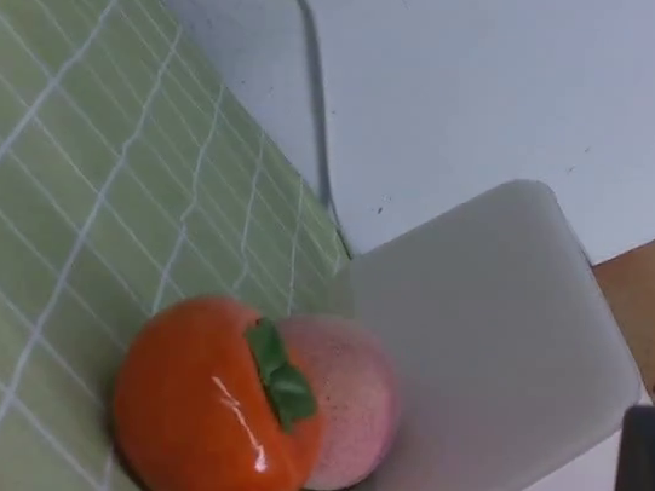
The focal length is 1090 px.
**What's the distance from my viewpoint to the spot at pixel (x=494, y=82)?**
32 in.

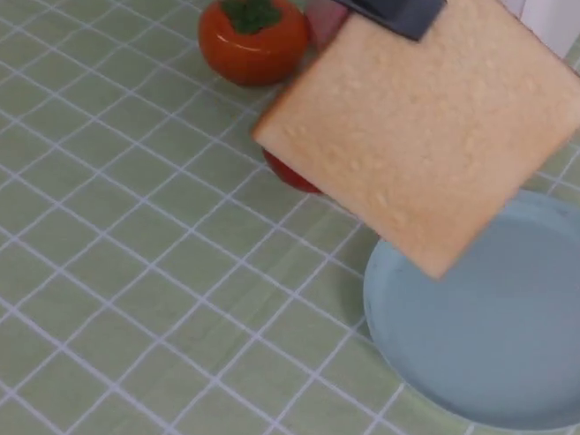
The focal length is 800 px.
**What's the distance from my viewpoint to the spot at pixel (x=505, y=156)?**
15 in.

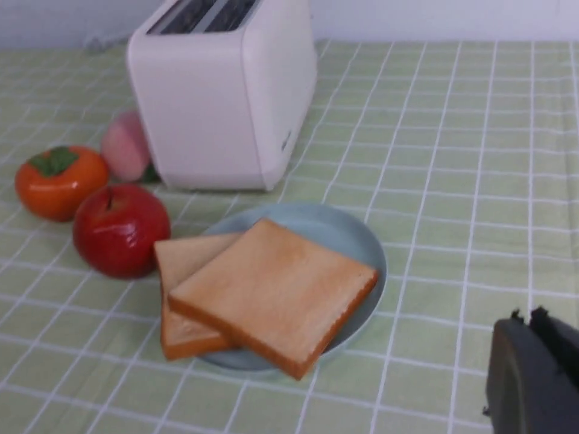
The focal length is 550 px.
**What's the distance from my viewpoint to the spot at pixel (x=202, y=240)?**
19 in.

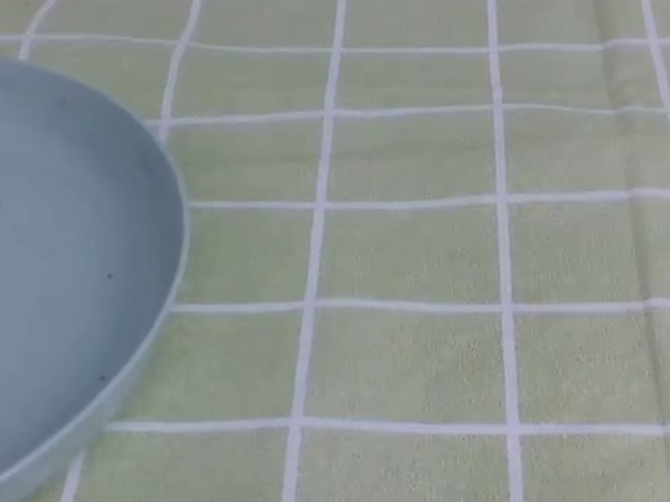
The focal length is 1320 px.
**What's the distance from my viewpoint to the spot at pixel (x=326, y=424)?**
11 in.

